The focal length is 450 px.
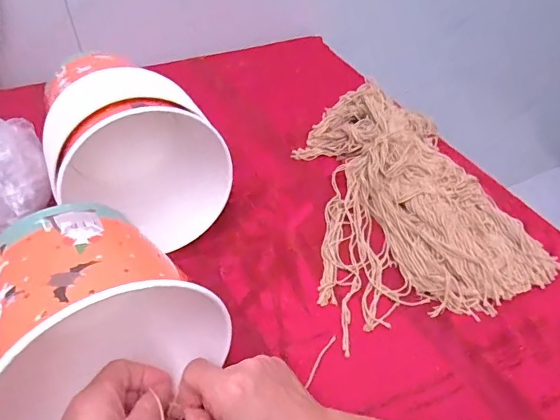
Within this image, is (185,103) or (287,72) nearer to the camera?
(185,103)

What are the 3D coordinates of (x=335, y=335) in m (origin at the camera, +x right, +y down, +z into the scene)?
(0.053, 0.120, 0.423)

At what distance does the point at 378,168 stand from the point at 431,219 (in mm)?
95

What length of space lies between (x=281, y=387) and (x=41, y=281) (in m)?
0.177

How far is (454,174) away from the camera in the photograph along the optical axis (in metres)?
0.559

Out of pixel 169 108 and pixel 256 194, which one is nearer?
pixel 169 108

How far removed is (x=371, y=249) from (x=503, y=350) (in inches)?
6.56

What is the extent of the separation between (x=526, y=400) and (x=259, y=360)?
242 mm

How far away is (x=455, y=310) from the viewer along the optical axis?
1.454ft

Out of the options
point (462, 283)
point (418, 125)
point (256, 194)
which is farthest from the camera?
point (418, 125)

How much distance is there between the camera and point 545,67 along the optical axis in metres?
0.625

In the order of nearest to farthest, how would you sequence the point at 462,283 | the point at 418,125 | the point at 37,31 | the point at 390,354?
1. the point at 390,354
2. the point at 462,283
3. the point at 418,125
4. the point at 37,31

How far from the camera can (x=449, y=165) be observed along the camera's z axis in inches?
22.74

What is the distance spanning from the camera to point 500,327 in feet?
1.419

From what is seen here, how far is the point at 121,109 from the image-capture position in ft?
1.356

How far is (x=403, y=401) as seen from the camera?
15.02 inches

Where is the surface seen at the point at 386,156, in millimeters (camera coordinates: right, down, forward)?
(141, -71, 585)

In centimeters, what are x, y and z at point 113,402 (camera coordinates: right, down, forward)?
(-11.1, 12.9, 30.6)

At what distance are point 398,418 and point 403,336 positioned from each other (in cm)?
7.8

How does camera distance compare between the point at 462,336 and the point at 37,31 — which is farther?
the point at 37,31

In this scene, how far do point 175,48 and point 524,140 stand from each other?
0.658m

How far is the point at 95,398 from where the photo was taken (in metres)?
0.300

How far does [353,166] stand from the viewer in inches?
22.77
